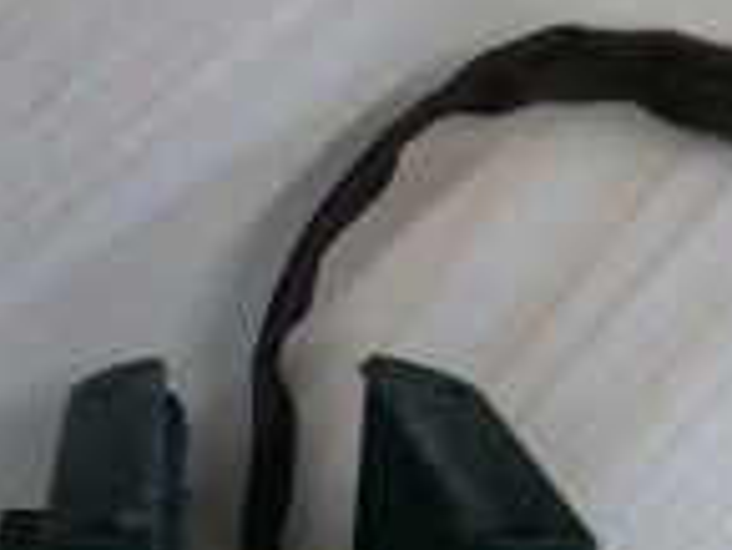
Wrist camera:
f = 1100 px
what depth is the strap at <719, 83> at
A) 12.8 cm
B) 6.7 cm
A) 12.8 cm
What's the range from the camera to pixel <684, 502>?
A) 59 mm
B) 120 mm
B) 120 mm
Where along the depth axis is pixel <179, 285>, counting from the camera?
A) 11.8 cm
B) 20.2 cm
A) 11.8 cm
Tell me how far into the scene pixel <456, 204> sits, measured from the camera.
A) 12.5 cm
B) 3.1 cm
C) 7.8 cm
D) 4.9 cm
A) 12.5 cm
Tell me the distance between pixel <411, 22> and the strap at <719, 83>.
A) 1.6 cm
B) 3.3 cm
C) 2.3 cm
B) 3.3 cm
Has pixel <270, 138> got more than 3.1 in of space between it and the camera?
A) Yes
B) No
A) Yes
